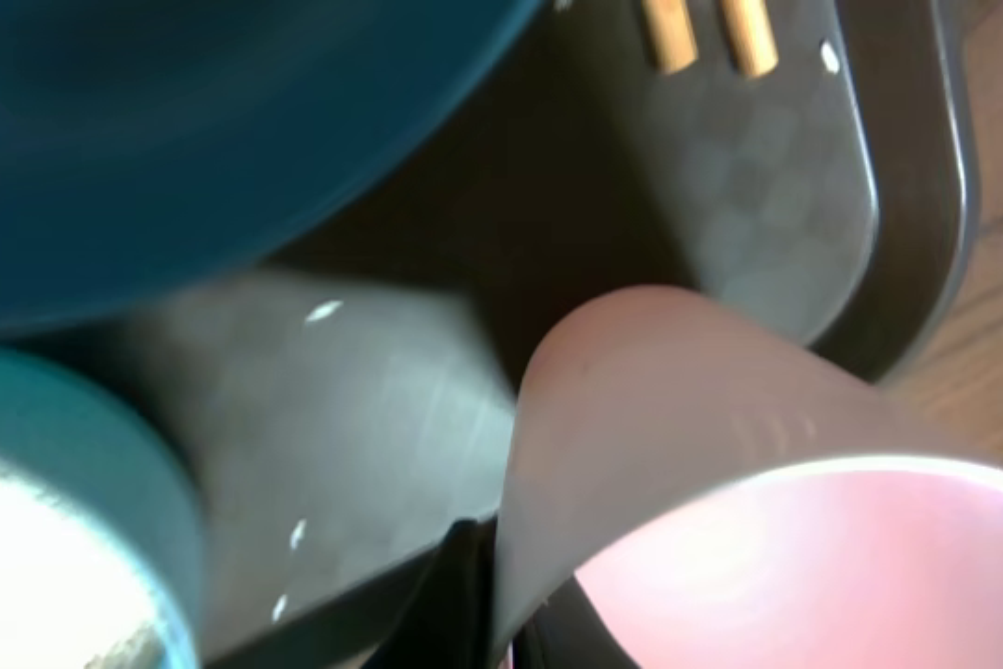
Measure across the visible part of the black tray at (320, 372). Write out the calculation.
Physical size: about 20.0 cm
Opposite edges: (191, 466), (958, 65)
Apparent size = sqrt((958 - 191)^2 + (466 - 65)^2) = 865 px
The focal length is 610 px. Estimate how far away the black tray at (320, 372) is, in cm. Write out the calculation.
Distance from the camera = focal length * physical size / apparent size = 610 * 20.0 / 865 = 14.1 cm
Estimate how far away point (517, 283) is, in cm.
13.9
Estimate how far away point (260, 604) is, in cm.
16.3
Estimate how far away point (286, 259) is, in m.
0.13
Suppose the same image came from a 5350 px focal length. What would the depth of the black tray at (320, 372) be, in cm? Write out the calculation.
Distance from the camera = focal length * physical size / apparent size = 5350 * 20.0 / 865 = 123.7 cm
